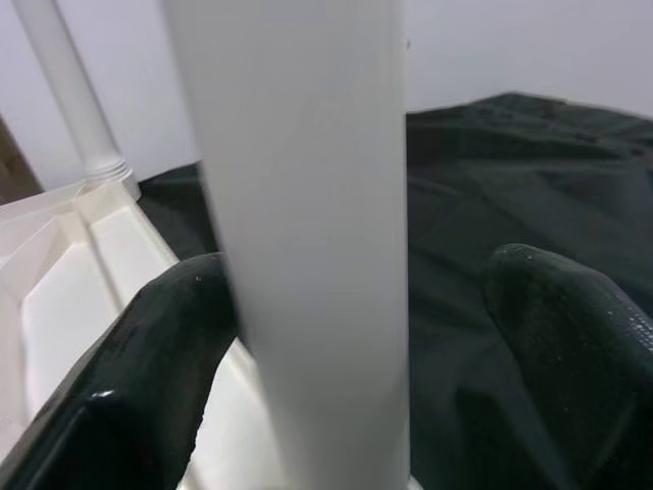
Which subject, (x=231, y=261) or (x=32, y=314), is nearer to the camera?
(x=231, y=261)

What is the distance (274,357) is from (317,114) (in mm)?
48

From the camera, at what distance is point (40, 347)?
0.259 meters

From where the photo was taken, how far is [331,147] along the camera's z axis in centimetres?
6.4

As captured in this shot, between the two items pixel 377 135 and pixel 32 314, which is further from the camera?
pixel 32 314

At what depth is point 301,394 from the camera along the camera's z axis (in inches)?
3.33

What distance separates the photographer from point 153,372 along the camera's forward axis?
0.060 metres

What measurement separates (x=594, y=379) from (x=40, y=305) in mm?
341

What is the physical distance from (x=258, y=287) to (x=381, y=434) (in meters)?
0.043

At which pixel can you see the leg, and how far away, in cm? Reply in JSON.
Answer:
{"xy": [307, 204], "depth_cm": 6.7}

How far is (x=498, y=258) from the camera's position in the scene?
0.088 metres

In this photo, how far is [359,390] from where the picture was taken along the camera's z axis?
8.2 centimetres

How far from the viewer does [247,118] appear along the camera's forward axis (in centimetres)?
6.3

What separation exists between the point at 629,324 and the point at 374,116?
0.049 m

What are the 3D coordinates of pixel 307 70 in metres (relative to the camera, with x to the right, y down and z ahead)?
(-0.003, -0.025, 0.060)

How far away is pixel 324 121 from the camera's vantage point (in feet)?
0.206

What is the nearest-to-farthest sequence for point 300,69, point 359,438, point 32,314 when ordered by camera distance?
point 300,69 < point 359,438 < point 32,314

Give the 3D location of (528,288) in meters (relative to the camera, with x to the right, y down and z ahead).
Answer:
(0.038, 0.008, 0.079)
